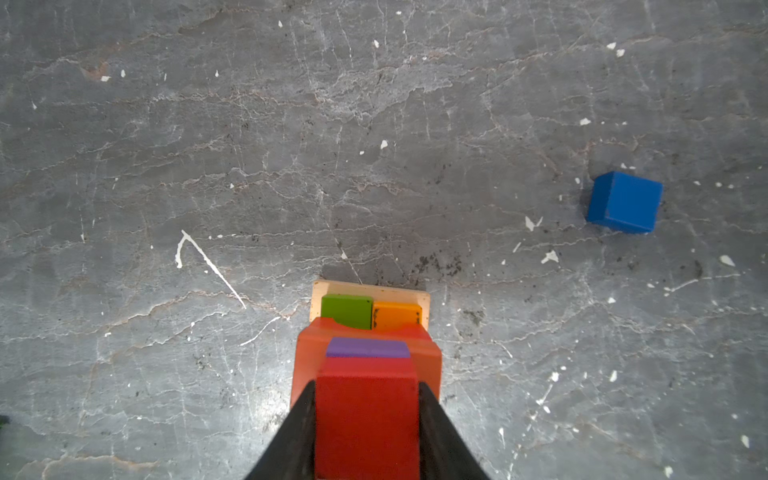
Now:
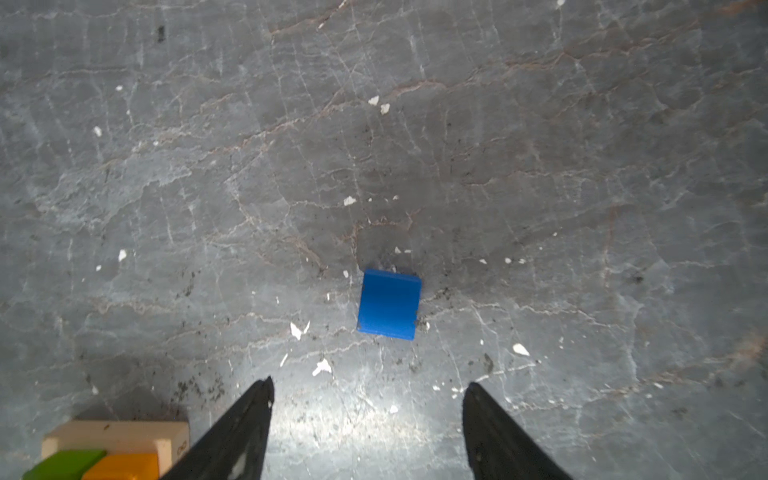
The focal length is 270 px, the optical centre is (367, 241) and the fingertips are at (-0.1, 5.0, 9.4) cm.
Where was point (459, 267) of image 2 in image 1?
[677, 185]
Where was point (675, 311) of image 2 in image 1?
out of view
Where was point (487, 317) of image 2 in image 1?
[698, 229]
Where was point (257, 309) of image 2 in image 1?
[497, 202]
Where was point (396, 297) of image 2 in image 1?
[640, 194]
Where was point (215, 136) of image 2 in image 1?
[476, 58]
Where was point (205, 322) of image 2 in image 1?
[450, 207]
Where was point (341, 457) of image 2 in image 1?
[561, 337]
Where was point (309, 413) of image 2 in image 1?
[535, 295]
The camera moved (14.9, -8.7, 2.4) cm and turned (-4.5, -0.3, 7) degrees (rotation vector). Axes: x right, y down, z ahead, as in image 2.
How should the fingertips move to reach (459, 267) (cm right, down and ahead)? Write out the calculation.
Match in image 1: (677, 185)
Lens distortion: small
Without the rotation = (677, 185) rotated by (4.5, 0.3, -7) degrees = (678, 123)
Shift in x = 678 - 459 = 219 px
Pixels from centre = 678 - 367 = 311 px
Depth = (focal length × move right - pixels from centre × move ahead) / shift = (270 × 14.9 - 311 × 2.4) / 219 = (4023 - 746.4) / 219 = 3276.6 / 219 = 15.0 cm
Right of the camera = (x - centre x) × depth / focal length = (459 - 367) × 15.0 / 270 = 5.1 cm
Down from the camera = (y - centre y) × depth / focal length = (267 - 241) × 15.0 / 270 = 1.4 cm
Offset = (right, down, depth) - fingertips = (5.1, 1.4, 15.0) - (-0.1, 5.0, 9.4) = (5.2, -3.6, 5.6) cm
Is that point where the fingertips would close? no
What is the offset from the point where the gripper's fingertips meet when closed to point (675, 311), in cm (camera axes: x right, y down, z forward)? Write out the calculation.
Match in image 1: out of view, so can't triangulate
Depth ≈ 14.5 cm
Right of the camera ≈ 16.6 cm
Down from the camera ≈ 3.5 cm
Offset = (right, down, depth) - fingertips = (16.6, 3.5, 14.5) - (-0.1, 5.0, 9.4) = (16.7, -1.5, 5.1) cm
Is that point where the fingertips would close? no
